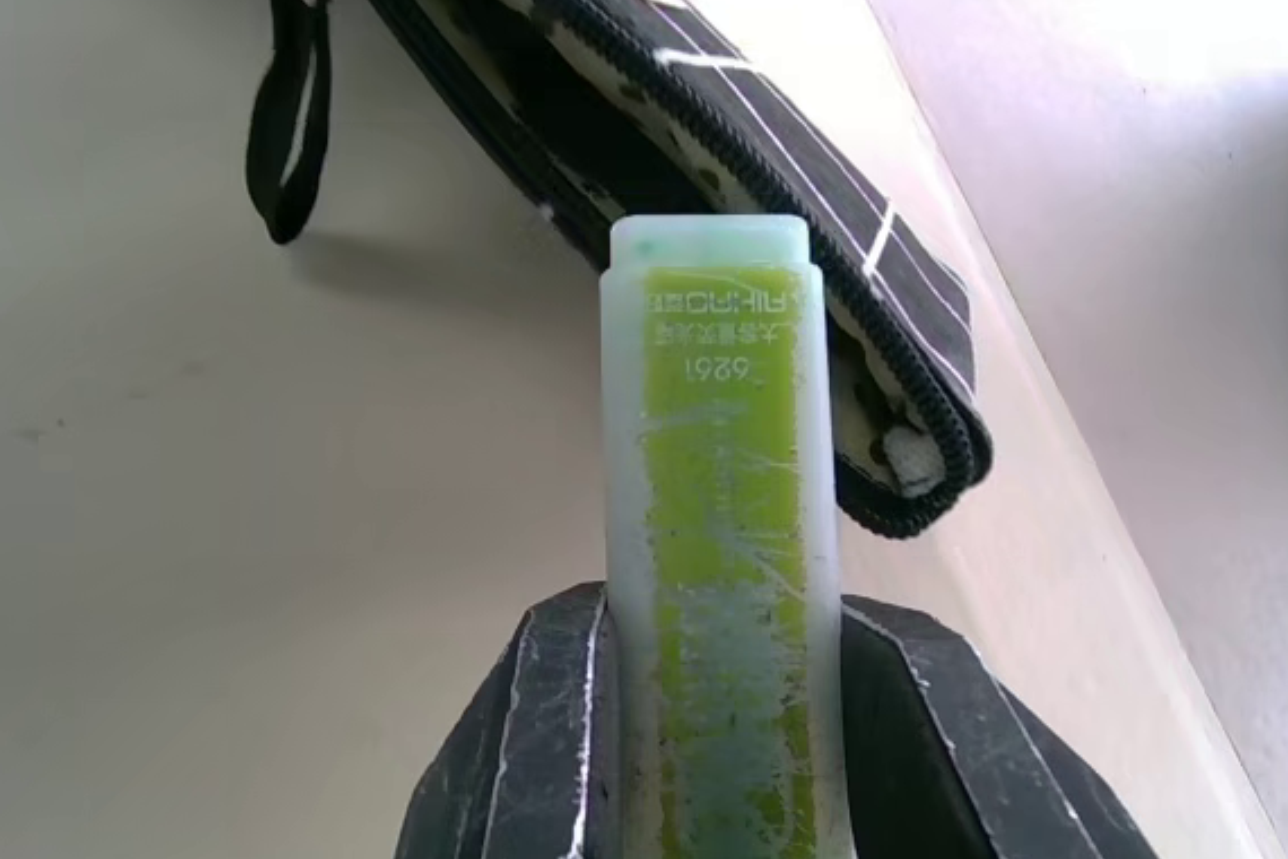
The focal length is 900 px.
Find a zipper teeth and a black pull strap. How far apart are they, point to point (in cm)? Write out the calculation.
Zipper teeth: pixel (685, 111), depth ≈ 13.9 cm
Black pull strap: pixel (283, 197), depth ≈ 17.4 cm
Difference in the image plane ≈ 7.8 cm
Depth difference = 17.4 − 13.9 = 3.5 cm
Straight-line distance = √(difference in the image plane² + depth difference²) = √(7.8² + 3.5²) = 8.5 cm
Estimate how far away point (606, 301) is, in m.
0.096
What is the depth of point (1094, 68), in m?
0.278
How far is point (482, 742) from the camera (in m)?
0.067
